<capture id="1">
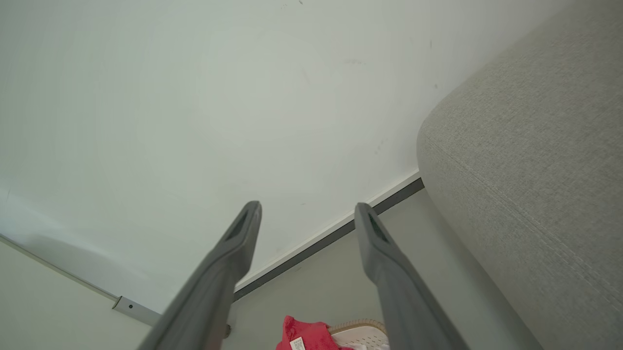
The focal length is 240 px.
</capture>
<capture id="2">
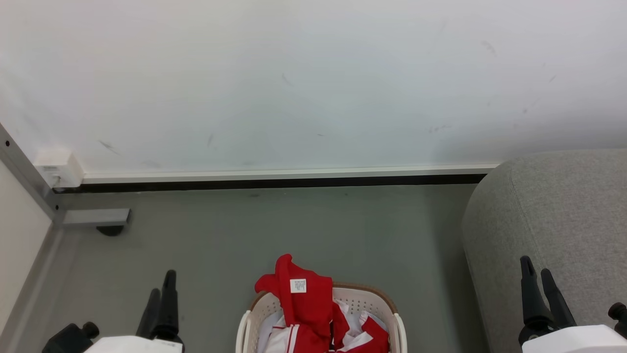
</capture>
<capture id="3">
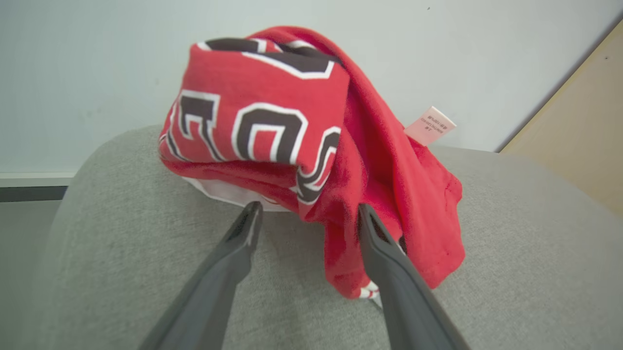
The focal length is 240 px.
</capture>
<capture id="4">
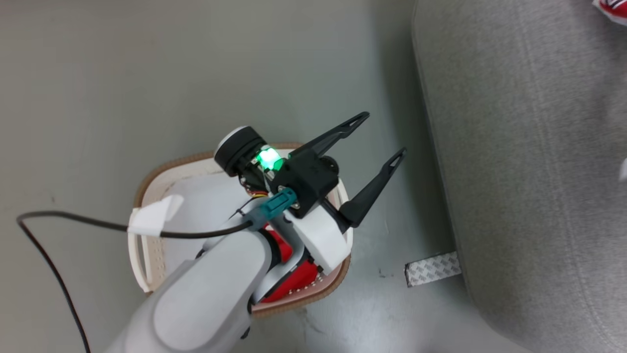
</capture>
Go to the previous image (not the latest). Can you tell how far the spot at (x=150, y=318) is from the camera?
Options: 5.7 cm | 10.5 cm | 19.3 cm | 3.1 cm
10.5 cm
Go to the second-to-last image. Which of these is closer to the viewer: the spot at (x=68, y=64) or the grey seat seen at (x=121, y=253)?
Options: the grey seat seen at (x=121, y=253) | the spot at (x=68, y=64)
the grey seat seen at (x=121, y=253)
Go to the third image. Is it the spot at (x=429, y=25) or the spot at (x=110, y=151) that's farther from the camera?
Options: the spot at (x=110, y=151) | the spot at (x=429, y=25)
the spot at (x=429, y=25)
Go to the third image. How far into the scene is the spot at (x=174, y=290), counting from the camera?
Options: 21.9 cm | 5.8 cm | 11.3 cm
11.3 cm
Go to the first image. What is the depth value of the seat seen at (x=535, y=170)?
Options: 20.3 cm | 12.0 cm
20.3 cm
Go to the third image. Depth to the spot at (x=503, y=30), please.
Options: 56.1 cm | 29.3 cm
56.1 cm
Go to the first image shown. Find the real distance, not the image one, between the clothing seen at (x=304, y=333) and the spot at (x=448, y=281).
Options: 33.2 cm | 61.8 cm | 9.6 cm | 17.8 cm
33.2 cm
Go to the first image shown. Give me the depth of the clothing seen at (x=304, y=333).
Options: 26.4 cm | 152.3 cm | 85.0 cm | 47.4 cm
47.4 cm
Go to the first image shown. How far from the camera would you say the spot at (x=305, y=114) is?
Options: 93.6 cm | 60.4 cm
60.4 cm
